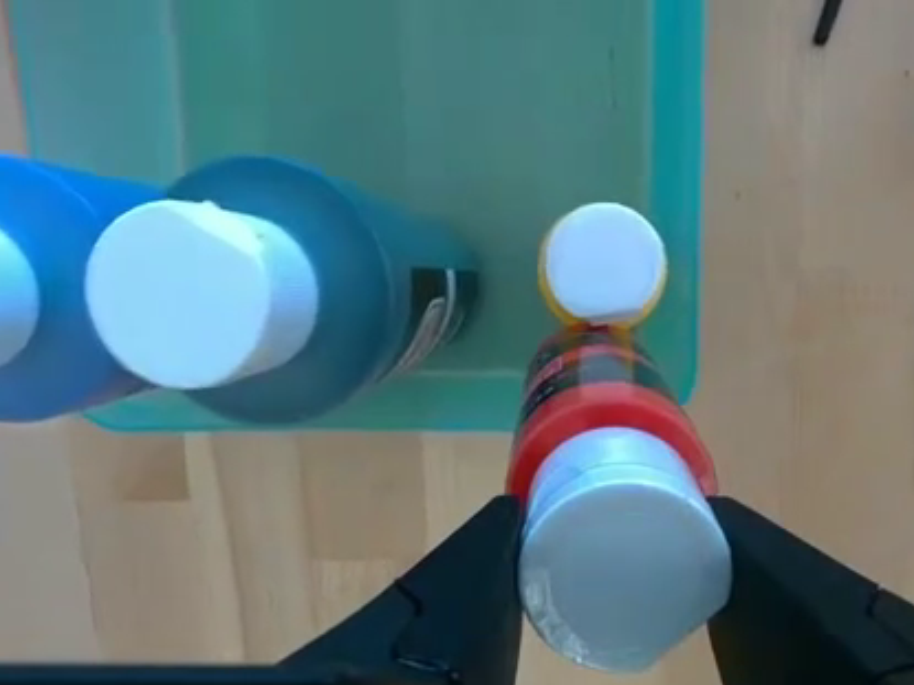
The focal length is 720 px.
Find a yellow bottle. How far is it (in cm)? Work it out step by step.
Position in the image: (602, 261)
Edges: (540, 265), (666, 265)
Apparent size = 666 − 540 = 126 px
Physical size ≈ 2.9 cm
Distance = focal length × physical size ÷ apparent size = 720 × 2.9 ÷ 126 = 16.6 cm
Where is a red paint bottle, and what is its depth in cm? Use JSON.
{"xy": [608, 430], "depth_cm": 10.4}
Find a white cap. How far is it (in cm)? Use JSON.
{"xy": [619, 578], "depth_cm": 8.8}
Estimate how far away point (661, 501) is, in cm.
8.6
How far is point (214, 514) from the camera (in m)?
0.279
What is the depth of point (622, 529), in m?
0.086
